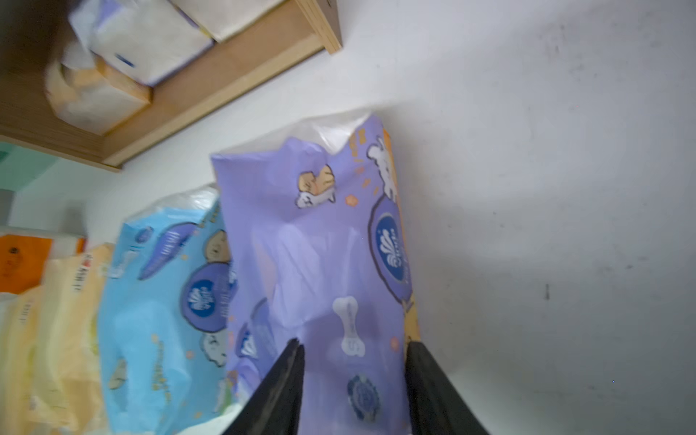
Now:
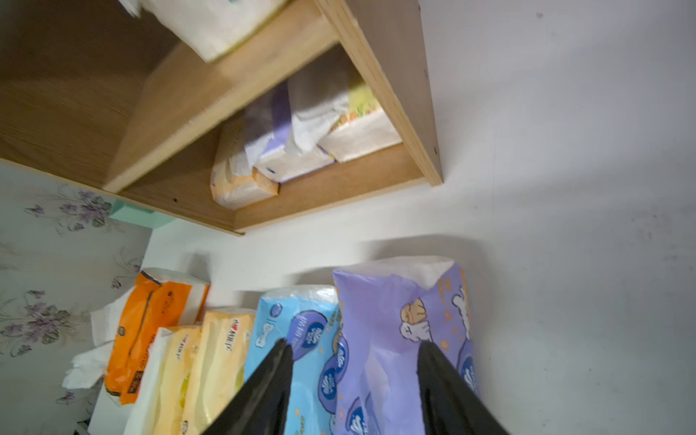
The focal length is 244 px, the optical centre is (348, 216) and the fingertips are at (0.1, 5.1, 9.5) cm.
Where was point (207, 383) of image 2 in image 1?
[51, 338]
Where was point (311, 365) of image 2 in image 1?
[171, 277]
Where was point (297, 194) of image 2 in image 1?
[173, 97]
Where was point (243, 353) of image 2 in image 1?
[98, 292]
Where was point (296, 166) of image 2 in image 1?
[160, 52]
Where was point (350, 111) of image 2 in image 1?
out of view
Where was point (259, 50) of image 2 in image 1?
out of view
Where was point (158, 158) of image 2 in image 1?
out of view
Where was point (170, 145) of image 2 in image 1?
out of view
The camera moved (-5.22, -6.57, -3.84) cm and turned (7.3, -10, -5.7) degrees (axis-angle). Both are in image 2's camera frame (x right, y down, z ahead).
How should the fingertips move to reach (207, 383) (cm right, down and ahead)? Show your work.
Match in image 1: (51, 338)
Lens distortion: small
Without the rotation = (51, 338) rotated by (-7.3, 10, 5.7) degrees = (116, 328)
Parallax in x = 116 − 207 = -91 px
Pixels from centre = 116 − 348 = -232 px
Depth = (focal length × move right − pixels from centre × move ahead) ÷ parallax = (244 × (-5.22) − (-232) × (-3.84)) ÷ (-91) = (-1273.68 − 890.88) ÷ (-91) = -2164.56 ÷ (-91) = 23.8 cm
Right of the camera ≈ -13.8 cm
Down from the camera ≈ 15.2 cm
Offset = (right, down, depth) − fingertips = (-13.8, 15.2, 23.8) − (0.1, 5.1, 9.5) = (-13.9, 10.1, 14.3) cm
Would closing now pinch that exact spot? no
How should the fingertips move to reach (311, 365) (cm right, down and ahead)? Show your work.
Match in image 1: (171, 277)
Lens distortion: small
Without the rotation = (171, 277) rotated by (-7.3, 10, 5.7) degrees = (219, 288)
Parallax in x = 219 − 311 = -92 px
Pixels from centre = 219 − 348 = -129 px
Depth = (focal length × move right − pixels from centre × move ahead) ÷ parallax = (244 × (-5.22) − (-129) × (-3.84)) ÷ (-92) = (-1273.68 − 495.36) ÷ (-92) = -1769.04 ÷ (-92) = 19.2 cm
Right of the camera ≈ -2.9 cm
Down from the camera ≈ 11.0 cm
Offset = (right, down, depth) − fingertips = (-2.9, 11.0, 19.2) − (0.1, 5.1, 9.5) = (-3.0, 5.9, 9.7) cm
Would closing now pinch that exact spot? no
